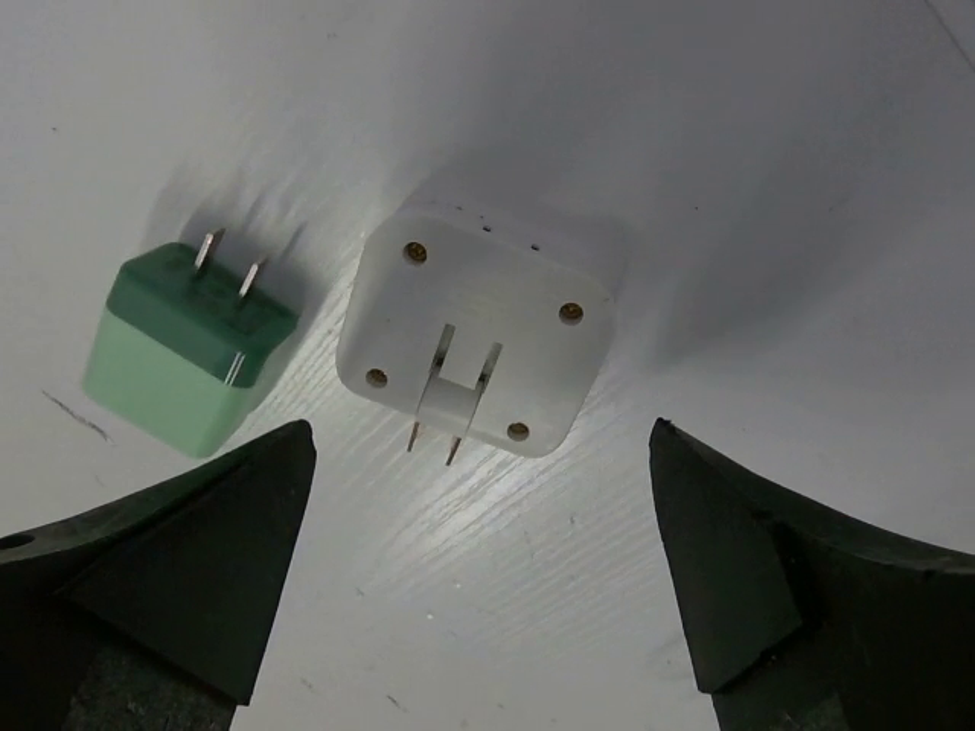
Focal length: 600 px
Query: Going straight to the green plug from the white adapter, does the wrist move toward the image's right or left side?
(1) left
(2) right
Result: 1
Query: To push the green plug aside, should the gripper travel along the left or right part of the frame?
(1) left
(2) right
Result: 1
